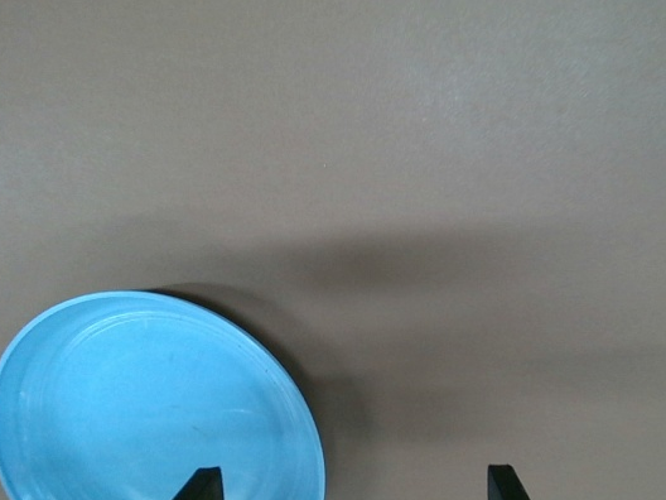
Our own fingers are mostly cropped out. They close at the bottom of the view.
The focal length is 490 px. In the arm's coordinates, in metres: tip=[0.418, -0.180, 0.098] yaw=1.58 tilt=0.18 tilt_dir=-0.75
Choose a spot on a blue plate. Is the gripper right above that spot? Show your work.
Blue plate: pixel (122, 392)
Spot straight below the gripper: (390, 364)
Error right in the image ≈ -0.157 m
Error up in the image ≈ -0.021 m
Image right, in the arm's axes = (cos(yaw), sin(yaw)) = (cos(1.58), sin(1.58)) = (-0.009, 1.000)
Image up, in the arm's axes = (-sin(yaw), cos(yaw)) = (-1.000, -0.009)
Move = error right × image right + error up × image up = -0.157 × (-0.009, 1.000) + (-0.021) × (-1.000, -0.009) = (0.022, -0.157) m
Goal = tip + move = (0.418, -0.180) + (0.022, -0.157) = (0.440, -0.337) m
Length of the move = √(0.022² + (-0.157)²) = 0.159 m
Lined up (within 0.02 m)? 0.159 ≥ 0.02, so no
